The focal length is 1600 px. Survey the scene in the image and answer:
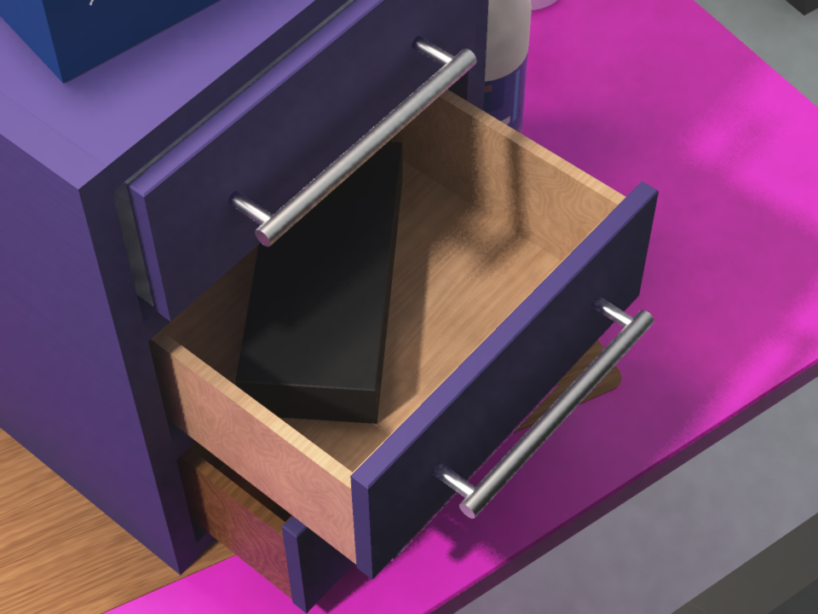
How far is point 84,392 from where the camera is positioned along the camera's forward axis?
3.071ft

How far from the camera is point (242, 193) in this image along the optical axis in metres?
0.834

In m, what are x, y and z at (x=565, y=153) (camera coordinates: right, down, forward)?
(0.125, -0.123, 1.276)

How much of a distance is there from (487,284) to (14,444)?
0.359 meters

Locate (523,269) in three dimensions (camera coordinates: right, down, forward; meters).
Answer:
(0.073, -0.024, 1.021)

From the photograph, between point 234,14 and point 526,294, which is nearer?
point 234,14

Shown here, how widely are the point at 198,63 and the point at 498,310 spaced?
0.295 m

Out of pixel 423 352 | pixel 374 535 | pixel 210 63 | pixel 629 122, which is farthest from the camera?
pixel 629 122

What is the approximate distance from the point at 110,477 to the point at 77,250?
0.265m

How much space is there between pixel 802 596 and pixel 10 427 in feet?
2.183

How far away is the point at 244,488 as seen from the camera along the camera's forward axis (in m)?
1.025

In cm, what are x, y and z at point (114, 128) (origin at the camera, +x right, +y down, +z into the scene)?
(-14.0, -8.5, 76.1)

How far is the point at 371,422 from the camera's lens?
952 mm

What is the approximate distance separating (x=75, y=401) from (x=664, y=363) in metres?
0.432

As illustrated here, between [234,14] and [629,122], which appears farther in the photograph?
[629,122]

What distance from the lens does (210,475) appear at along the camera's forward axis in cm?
98.2

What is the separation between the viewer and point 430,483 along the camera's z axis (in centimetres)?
88.4

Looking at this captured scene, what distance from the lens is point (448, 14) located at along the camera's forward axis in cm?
90.8

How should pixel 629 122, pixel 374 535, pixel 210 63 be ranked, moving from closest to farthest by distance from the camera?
pixel 210 63 → pixel 374 535 → pixel 629 122

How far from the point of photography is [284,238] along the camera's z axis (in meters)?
0.990

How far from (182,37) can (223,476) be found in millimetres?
302

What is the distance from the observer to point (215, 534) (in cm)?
104.7
